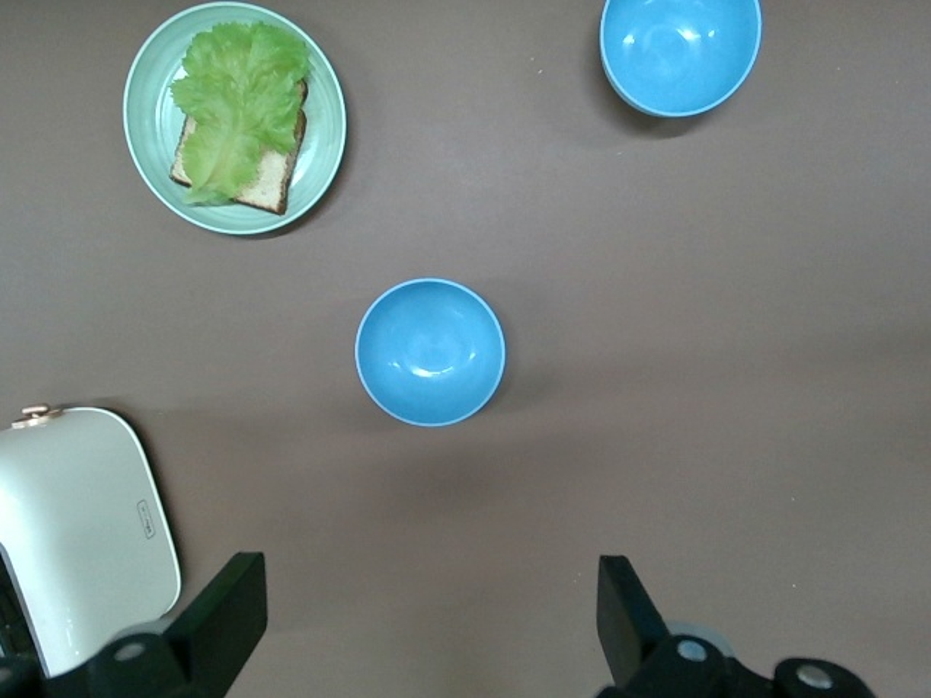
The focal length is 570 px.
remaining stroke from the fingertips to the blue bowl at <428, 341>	39.2 cm
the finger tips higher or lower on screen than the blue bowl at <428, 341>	lower
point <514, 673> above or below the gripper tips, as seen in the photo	below
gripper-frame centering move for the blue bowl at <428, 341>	left 3.1 cm; up 4.2 cm
